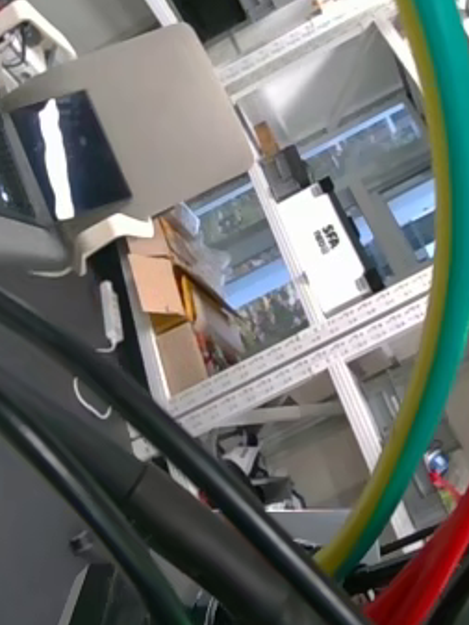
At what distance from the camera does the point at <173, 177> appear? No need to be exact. Roughly 67 inches from the viewpoint.
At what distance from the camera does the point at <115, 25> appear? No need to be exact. Roughly 120 inches from the viewpoint.
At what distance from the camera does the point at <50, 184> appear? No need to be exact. Roughly 68 inches from the viewpoint.
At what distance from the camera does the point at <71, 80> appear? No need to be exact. Roughly 71 inches from the viewpoint.
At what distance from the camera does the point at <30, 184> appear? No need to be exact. Roughly 64 inches from the viewpoint.
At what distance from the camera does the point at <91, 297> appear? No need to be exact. Roughly 118 inches from the viewpoint.
